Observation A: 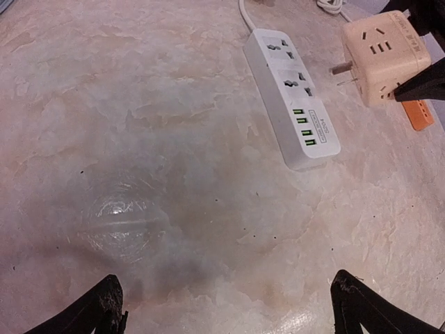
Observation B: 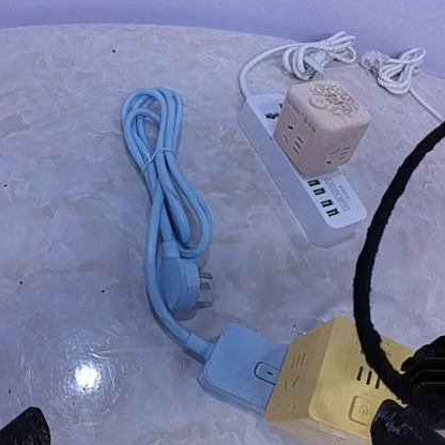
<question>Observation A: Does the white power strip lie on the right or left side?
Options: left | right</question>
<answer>right</answer>
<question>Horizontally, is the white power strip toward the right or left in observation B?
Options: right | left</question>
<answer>right</answer>
